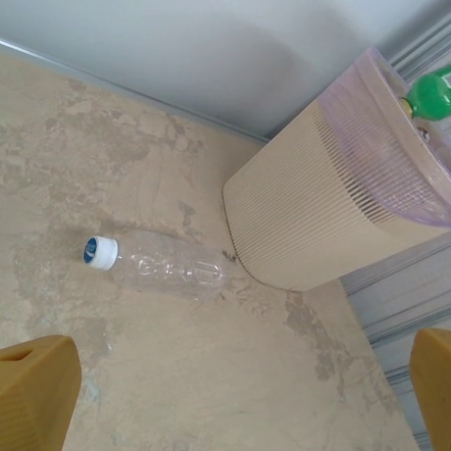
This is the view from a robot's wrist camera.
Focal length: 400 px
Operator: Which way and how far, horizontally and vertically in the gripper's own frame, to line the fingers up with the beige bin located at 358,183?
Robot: The gripper should go 14 centimetres right and 11 centimetres down.
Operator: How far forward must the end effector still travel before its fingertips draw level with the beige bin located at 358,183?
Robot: Looks like 36 centimetres.
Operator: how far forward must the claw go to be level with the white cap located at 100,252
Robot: Looks like 24 centimetres.
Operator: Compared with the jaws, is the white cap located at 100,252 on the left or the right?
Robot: That's left.
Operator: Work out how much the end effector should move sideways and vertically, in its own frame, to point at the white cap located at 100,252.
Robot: Go 13 centimetres left and 13 centimetres down.
